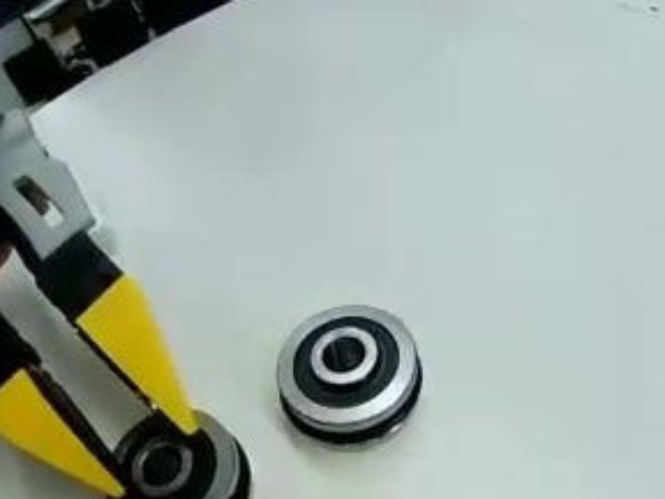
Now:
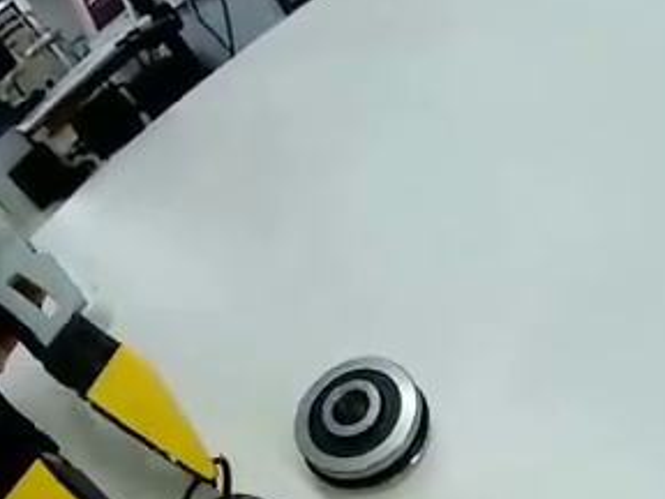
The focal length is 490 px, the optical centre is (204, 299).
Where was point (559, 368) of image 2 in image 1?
[554, 366]
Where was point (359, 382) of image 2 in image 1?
[355, 330]
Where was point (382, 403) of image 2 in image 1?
[377, 358]
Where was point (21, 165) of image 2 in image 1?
[18, 58]
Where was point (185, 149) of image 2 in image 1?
[198, 66]
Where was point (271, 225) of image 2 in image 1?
[278, 157]
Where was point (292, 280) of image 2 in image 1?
[292, 216]
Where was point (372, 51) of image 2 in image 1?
[410, 17]
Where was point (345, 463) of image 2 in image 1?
[326, 413]
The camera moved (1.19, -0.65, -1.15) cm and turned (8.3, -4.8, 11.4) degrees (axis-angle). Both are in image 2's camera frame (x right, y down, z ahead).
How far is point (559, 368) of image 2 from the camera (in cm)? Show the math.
In image 1: (554, 366)
Lens distortion: too large to triangulate
Estimated depth ≈ 12.4 cm
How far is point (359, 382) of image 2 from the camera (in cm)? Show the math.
In image 1: (355, 330)
Lens distortion: small
With the camera's turn undone = (355, 330) rotated by (-8.3, 4.8, -11.4) degrees = (414, 368)
Parallax in x = 414 − 359 = 55 px
Pixels from centre = 414 − 204 = 210 px
Depth = (focal length × move right − pixels from centre × move ahead) ÷ parallax = (490 × 1.19 − 210 × (-1.15)) ÷ 55 = (583.1 − (-241.5)) ÷ 55 = 824.6 ÷ 55 = 15.0 cm
